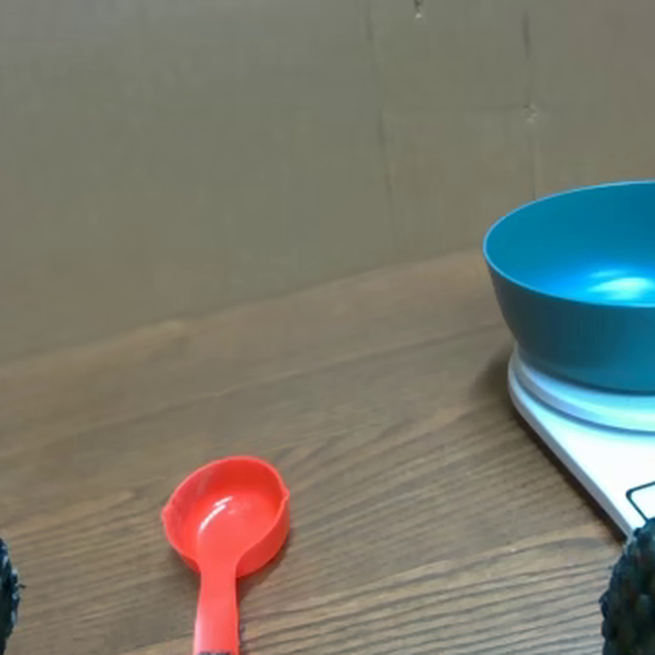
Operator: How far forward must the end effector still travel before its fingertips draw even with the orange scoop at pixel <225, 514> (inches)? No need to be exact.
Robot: around 8 inches
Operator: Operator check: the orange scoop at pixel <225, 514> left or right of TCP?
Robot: left
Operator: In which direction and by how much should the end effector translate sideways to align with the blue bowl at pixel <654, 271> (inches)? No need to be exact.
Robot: 8 inches to the right
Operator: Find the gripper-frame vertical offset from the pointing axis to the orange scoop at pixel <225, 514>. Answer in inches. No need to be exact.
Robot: 6 inches down
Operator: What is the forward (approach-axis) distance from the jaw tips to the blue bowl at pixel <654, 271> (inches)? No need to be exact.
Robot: around 12 inches
